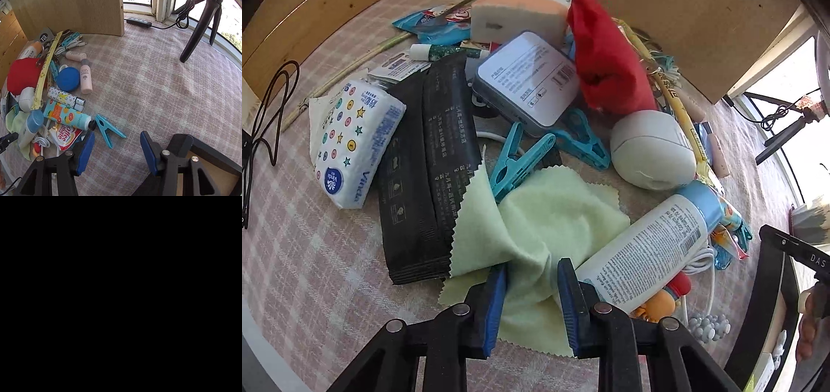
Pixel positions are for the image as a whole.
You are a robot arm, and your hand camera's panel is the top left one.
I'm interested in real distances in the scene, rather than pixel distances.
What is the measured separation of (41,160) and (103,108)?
4.99 inches

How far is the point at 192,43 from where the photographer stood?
144mm

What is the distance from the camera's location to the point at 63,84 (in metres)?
0.176

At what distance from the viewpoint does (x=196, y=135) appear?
0.137 metres

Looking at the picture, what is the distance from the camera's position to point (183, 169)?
5.8 cm

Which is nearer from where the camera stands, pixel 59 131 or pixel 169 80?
pixel 59 131

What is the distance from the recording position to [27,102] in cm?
14.6

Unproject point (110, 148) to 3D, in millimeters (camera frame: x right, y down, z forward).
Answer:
(-15, 75, 144)

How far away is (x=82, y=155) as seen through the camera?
7.1 centimetres

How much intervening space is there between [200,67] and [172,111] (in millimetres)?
126

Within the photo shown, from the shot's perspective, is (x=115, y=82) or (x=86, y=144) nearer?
(x=86, y=144)

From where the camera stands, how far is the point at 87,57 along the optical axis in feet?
0.694

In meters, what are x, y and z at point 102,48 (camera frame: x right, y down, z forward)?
(-0.041, -0.111, 0.214)

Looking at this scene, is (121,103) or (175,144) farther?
(121,103)

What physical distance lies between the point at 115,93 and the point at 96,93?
3.3 cm

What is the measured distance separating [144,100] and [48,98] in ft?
0.659

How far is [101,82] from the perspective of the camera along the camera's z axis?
0.187 meters
